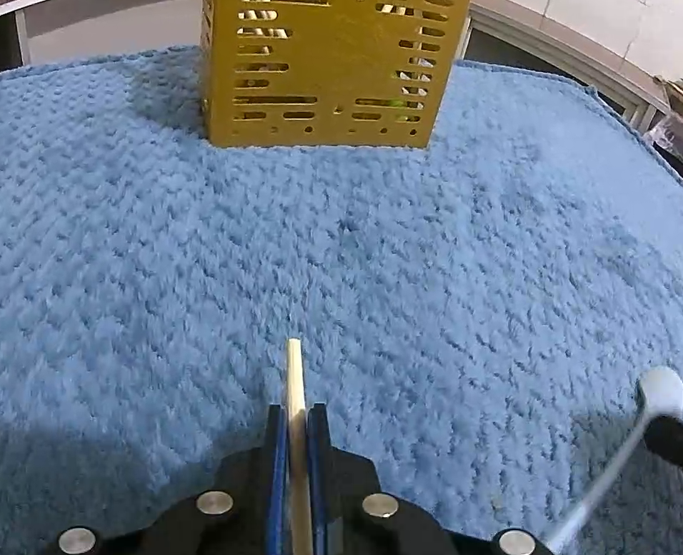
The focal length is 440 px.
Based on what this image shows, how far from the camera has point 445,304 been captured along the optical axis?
0.649 feet

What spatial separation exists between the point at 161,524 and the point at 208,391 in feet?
0.268

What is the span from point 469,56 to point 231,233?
1.124 meters

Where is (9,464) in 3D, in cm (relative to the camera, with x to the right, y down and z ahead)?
(-11.0, 6.2, 10.7)

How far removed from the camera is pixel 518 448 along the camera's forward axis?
0.156 meters

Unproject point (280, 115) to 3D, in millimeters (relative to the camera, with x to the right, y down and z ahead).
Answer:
(-34, -96, 248)

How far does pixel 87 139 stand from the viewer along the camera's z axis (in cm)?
23.6

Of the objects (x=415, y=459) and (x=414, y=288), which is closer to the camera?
(x=415, y=459)

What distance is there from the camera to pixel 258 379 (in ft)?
0.502

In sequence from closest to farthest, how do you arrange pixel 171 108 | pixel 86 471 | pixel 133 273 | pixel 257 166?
pixel 86 471
pixel 133 273
pixel 257 166
pixel 171 108

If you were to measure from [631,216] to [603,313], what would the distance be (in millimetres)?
159

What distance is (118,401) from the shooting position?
135mm

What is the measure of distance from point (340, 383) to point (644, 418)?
0.527 feet

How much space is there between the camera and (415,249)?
219 mm

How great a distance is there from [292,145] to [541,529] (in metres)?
0.243

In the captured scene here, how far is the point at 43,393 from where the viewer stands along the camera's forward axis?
5.06 inches

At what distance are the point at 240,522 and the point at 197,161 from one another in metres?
0.207

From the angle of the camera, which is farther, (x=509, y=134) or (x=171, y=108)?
(x=509, y=134)

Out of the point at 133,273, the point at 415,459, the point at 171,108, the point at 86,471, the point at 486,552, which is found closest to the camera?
the point at 486,552

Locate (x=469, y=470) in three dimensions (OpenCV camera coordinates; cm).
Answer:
(4.9, 6.9, 14.7)

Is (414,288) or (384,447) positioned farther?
(414,288)

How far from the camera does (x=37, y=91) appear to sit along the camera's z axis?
0.277m

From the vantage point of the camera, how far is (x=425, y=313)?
0.628 ft
